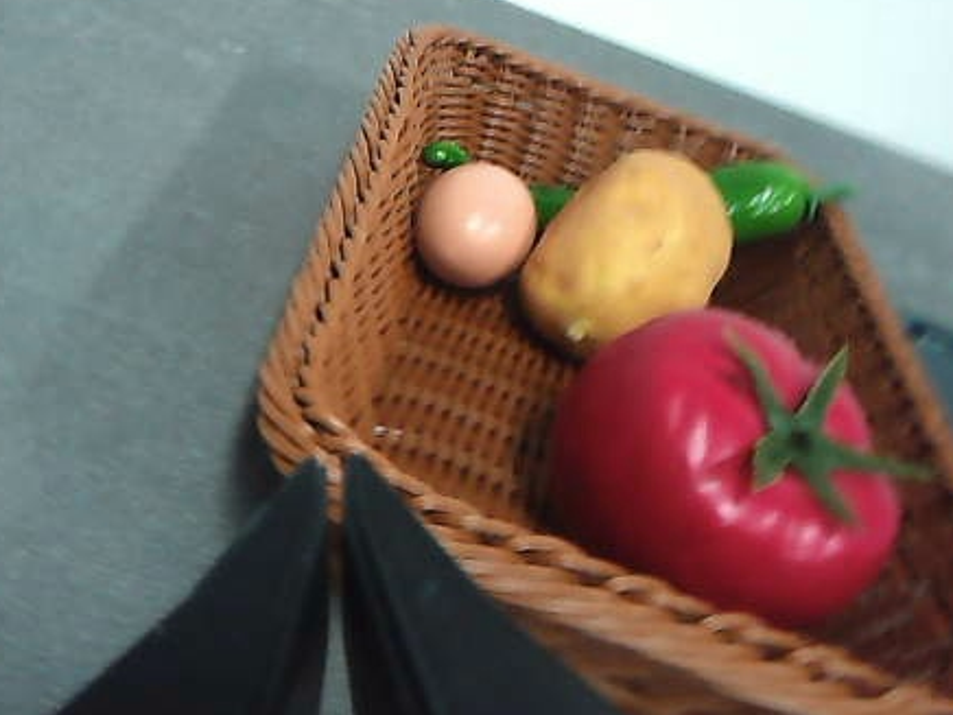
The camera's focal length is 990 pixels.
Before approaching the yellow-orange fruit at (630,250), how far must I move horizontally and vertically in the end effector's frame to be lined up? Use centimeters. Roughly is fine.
Move 9 centimeters right and 4 centimeters down.
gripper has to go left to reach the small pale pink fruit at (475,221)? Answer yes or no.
No
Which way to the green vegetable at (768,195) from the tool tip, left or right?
Going by the photo, right.
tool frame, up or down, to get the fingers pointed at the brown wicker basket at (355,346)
You'd move down.
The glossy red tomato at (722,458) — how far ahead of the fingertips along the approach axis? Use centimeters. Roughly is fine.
10 centimeters forward.
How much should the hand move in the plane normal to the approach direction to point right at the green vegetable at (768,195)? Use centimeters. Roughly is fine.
Go 17 centimeters right and 5 centimeters down.
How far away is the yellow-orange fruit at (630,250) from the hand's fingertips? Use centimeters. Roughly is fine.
It's 22 centimeters.
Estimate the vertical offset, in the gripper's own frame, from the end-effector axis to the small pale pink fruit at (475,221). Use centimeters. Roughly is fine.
It's 4 centimeters down.
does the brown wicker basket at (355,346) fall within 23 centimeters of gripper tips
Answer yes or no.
Yes
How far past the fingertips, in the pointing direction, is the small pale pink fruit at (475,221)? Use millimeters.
About 219 millimeters.
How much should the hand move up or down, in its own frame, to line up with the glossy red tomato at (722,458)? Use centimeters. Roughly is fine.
The gripper should go 6 centimeters down.
